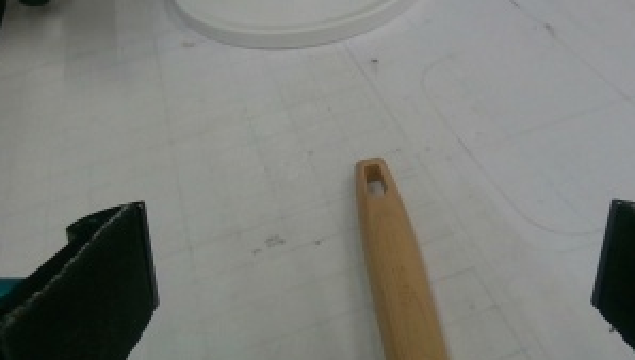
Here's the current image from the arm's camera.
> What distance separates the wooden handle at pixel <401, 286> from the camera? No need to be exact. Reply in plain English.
The estimated depth of the wooden handle at pixel <401, 286> from the camera is 18 centimetres.
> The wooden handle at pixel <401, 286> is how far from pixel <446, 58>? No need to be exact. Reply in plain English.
Going straight from pixel <446, 58> to the wooden handle at pixel <401, 286> covers 18 centimetres.
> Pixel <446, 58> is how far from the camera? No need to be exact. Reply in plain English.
The z-distance from the camera to pixel <446, 58> is 30 centimetres.
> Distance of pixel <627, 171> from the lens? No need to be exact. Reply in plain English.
Pixel <627, 171> lies at roughly 22 centimetres from the camera.
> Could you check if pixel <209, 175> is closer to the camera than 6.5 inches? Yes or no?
no
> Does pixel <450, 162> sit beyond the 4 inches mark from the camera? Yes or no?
yes
